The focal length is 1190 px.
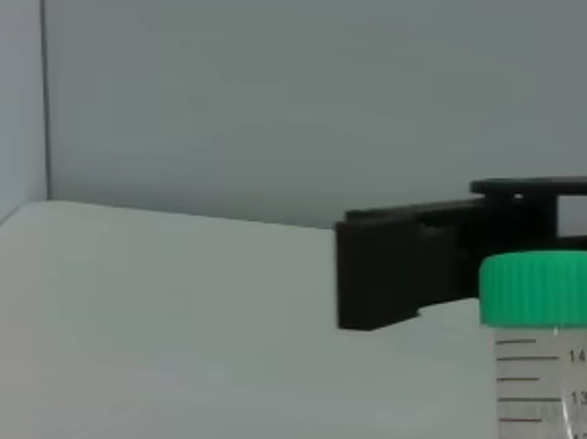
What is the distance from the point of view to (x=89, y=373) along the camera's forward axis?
23.92 inches

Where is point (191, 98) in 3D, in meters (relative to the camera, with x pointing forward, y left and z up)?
(0.791, 0.068, 0.080)

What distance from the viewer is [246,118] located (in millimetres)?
792

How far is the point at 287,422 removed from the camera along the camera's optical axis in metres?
0.578

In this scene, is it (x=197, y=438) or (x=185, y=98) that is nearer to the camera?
(x=197, y=438)

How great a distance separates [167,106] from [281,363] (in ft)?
0.775

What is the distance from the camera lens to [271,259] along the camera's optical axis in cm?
75.2

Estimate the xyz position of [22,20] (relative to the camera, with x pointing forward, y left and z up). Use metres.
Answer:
(0.752, 0.170, 0.125)

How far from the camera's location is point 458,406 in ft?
1.981

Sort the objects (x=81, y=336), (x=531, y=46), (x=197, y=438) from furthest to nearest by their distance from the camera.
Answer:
(x=531, y=46), (x=81, y=336), (x=197, y=438)

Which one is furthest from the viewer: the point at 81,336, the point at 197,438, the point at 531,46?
the point at 531,46

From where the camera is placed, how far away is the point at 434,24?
0.756m

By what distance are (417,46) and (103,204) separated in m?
0.242

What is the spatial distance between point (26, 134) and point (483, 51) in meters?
0.300

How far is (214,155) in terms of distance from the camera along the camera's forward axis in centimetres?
80.5

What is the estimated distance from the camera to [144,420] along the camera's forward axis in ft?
1.872

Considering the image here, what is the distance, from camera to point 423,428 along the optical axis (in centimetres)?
58.4

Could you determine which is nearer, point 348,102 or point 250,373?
point 250,373

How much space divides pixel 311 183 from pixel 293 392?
9.09 inches

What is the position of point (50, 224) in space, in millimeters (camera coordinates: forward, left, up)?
(778, 159, -3)

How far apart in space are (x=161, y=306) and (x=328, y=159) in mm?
177

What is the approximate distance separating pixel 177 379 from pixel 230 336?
56mm

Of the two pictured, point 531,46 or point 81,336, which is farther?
point 531,46
